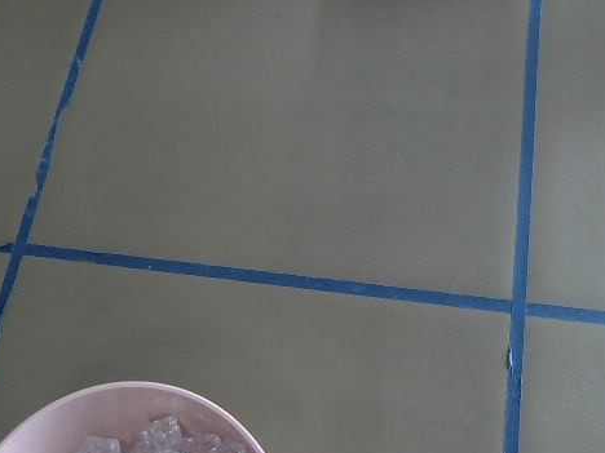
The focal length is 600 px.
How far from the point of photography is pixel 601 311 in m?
0.434

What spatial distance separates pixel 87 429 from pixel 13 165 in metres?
0.253

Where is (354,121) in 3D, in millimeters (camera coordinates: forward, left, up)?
(508, -45, 89)

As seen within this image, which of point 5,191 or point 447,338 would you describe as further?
point 5,191

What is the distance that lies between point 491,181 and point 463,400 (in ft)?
0.575

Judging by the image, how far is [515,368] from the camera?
0.428 meters

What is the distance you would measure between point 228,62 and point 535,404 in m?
0.381

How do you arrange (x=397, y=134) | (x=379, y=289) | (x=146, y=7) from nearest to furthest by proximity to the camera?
1. (x=379, y=289)
2. (x=397, y=134)
3. (x=146, y=7)

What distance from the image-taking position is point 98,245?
19.63 inches

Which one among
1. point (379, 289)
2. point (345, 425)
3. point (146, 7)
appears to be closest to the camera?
point (345, 425)

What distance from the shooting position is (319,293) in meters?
0.464

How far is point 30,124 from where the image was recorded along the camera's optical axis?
545mm

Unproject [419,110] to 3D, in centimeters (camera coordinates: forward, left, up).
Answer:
(50.5, -9.9, 9.9)

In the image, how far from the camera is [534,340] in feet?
1.419

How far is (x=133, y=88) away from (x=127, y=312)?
0.203 meters

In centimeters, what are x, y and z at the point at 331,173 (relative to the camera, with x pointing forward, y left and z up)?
(49.6, -2.4, 4.4)

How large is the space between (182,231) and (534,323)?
285 millimetres

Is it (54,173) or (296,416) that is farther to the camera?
(54,173)

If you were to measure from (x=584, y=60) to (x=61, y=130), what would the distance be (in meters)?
0.457

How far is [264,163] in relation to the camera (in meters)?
0.506

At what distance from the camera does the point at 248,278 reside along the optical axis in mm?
475

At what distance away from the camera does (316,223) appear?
19.02 inches
